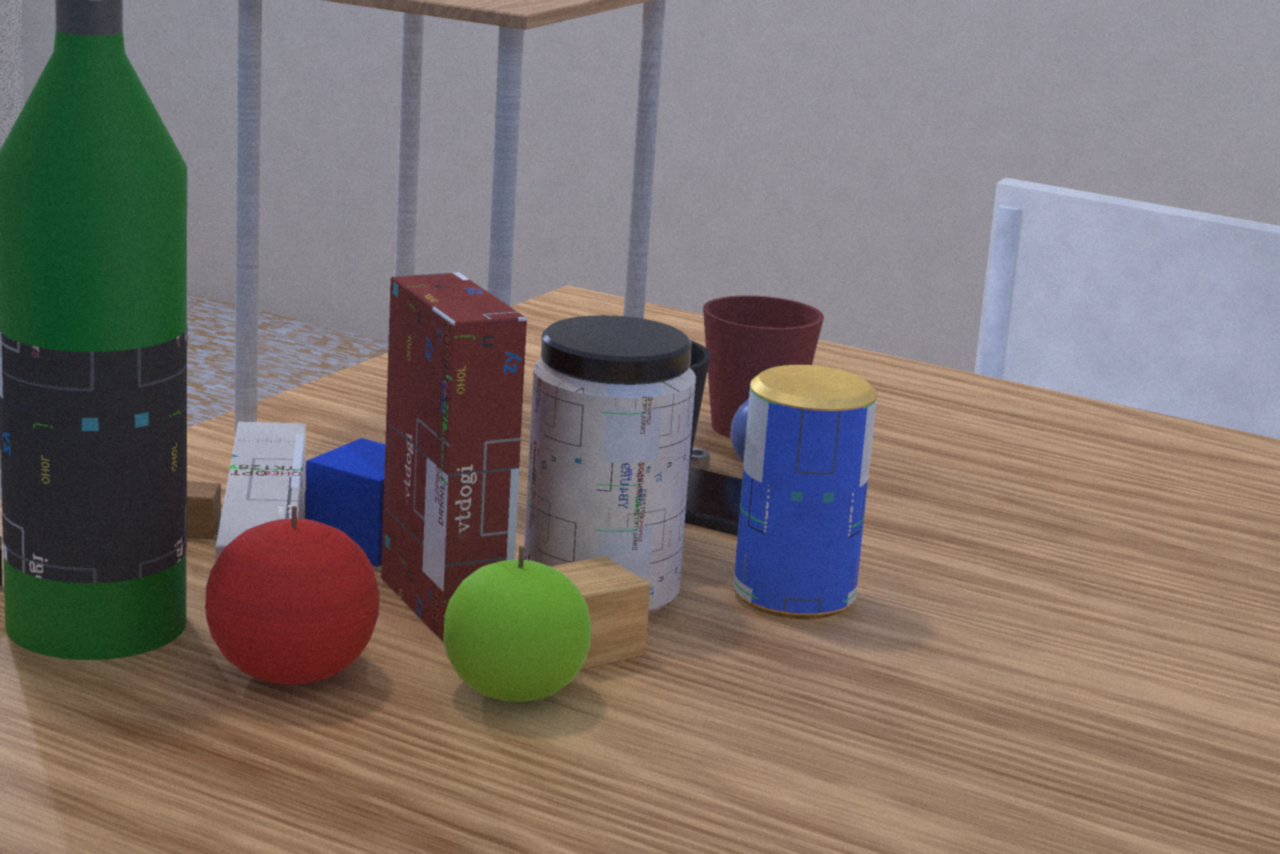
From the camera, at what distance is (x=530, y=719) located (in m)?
1.06

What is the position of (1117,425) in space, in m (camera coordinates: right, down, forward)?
(0.325, -0.001, 1.546)

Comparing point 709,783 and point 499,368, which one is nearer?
point 709,783

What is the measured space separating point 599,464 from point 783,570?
4.61 inches

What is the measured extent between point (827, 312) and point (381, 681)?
10.592 ft

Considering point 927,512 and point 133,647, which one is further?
point 927,512

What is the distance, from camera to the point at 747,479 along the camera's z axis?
3.900 feet

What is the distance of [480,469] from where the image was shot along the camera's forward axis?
3.661 ft

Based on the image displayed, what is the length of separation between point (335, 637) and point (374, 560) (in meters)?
0.17

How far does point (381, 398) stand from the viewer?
1497mm

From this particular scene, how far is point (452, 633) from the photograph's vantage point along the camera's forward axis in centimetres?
105.8

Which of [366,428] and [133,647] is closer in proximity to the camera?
[133,647]

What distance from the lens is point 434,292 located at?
3.713ft

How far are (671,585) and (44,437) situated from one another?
1.085 ft

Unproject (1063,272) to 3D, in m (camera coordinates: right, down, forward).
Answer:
(0.498, -0.182, 2.673)

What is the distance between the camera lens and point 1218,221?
8.415ft

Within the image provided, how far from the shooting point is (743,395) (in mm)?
1448
